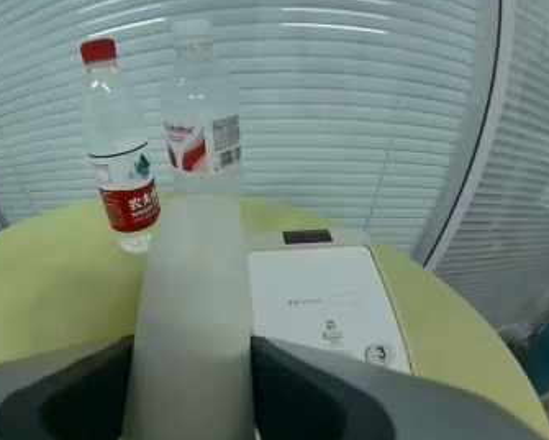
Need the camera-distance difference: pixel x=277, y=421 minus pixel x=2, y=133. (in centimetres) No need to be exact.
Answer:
Roughly -20cm
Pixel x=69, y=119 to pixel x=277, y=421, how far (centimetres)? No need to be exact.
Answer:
Roughly 50cm
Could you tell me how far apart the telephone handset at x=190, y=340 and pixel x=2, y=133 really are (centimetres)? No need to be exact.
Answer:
Roughly 60cm
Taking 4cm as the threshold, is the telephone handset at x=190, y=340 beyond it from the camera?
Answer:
Yes
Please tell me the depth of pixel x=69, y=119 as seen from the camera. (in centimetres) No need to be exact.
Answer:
Roughly 32cm
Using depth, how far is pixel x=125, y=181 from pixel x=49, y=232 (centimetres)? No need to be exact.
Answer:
Roughly 20cm
